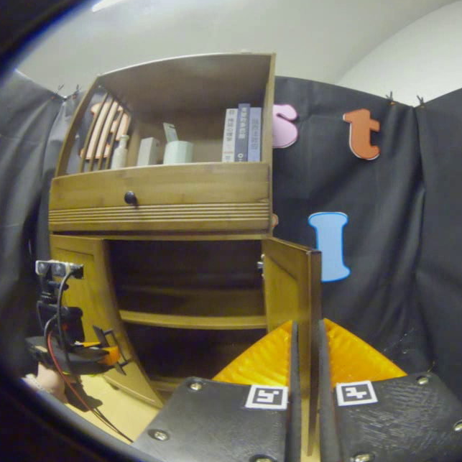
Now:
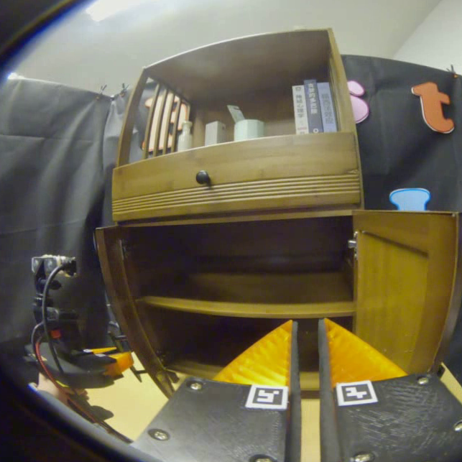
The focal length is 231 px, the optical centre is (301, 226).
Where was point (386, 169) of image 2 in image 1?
[307, 193]
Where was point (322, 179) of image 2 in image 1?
[235, 206]
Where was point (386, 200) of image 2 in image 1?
[305, 223]
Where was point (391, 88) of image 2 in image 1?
[323, 114]
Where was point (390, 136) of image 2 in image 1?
[314, 161]
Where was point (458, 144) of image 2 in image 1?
[380, 171]
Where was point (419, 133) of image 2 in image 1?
[343, 159]
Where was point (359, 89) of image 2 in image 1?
[292, 113]
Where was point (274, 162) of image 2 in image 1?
[192, 188]
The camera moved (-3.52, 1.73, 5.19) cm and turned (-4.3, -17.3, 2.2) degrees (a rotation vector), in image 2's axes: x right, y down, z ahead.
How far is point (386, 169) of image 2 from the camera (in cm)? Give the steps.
In image 1: (307, 193)
Lens distortion: too large to triangulate
Depth by eye ≈ 78.7 cm
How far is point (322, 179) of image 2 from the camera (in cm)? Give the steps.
In image 1: (235, 206)
Lens distortion: too large to triangulate
Depth by eye ≈ 38.5 cm
